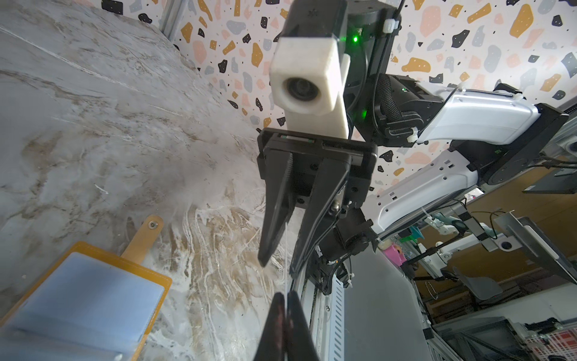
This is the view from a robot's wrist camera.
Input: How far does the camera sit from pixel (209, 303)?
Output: Estimated at 270 mm.
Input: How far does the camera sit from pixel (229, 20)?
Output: Estimated at 642 mm.
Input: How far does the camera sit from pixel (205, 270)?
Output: Estimated at 292 mm.
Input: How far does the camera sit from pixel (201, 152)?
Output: Estimated at 433 mm.
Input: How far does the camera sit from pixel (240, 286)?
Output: Estimated at 315 mm.
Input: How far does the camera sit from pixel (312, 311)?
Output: Estimated at 389 mm.
